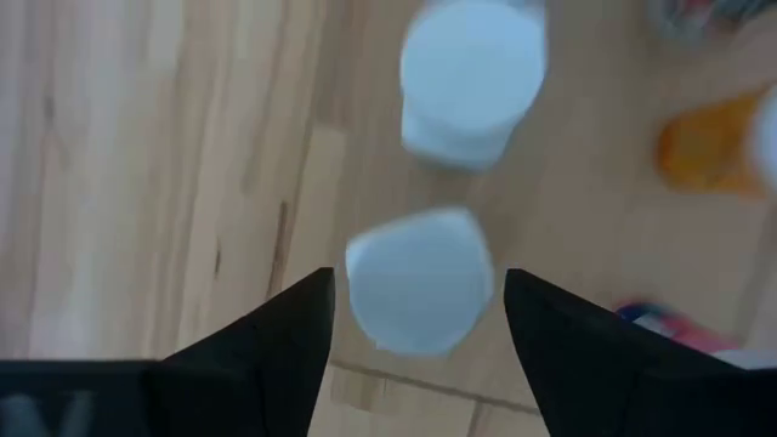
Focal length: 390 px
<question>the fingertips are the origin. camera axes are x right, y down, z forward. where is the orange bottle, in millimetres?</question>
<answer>115, -44, 39</answer>
